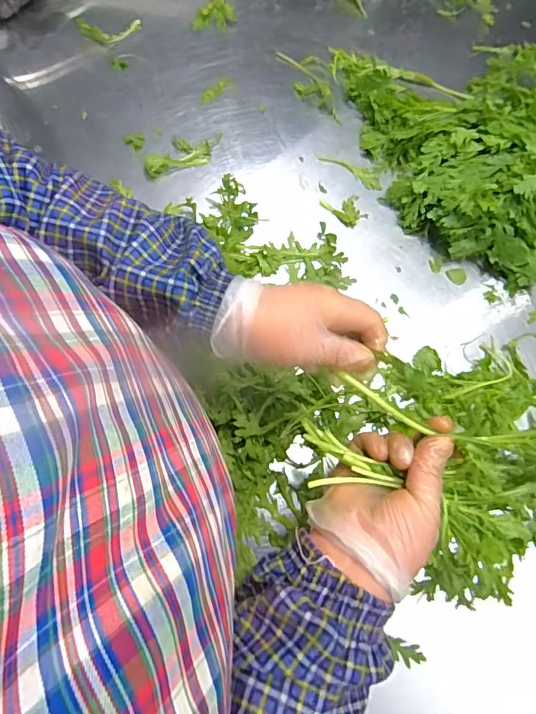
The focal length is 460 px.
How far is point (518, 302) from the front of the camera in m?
0.55

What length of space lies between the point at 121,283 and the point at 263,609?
223mm

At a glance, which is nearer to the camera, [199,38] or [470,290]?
[470,290]

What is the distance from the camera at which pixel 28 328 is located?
0.633ft

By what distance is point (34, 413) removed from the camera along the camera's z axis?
17.0 centimetres

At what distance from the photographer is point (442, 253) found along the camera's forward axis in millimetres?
568

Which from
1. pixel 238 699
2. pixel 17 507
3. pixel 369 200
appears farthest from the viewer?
pixel 369 200

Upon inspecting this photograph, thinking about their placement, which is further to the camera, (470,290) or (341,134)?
(341,134)

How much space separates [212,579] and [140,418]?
0.09 metres

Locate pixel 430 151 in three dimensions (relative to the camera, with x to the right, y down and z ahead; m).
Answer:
(0.207, -0.270, 0.584)

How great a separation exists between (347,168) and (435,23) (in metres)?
0.33

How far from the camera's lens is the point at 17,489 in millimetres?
153

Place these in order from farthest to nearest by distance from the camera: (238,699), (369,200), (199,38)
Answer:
1. (199,38)
2. (369,200)
3. (238,699)

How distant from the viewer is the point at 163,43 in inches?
26.11

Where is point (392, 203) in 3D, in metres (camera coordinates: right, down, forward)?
(0.156, -0.201, 0.583)

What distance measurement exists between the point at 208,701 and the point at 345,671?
0.11m

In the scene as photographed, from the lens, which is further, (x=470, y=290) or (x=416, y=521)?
(x=470, y=290)

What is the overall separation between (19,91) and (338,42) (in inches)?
19.37

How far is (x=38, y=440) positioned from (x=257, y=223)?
44.6cm

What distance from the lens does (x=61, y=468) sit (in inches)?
6.78

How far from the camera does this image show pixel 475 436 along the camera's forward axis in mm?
342

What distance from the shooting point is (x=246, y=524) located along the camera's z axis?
46.3 cm

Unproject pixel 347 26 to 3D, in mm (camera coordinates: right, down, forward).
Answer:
(123, -522, 672)
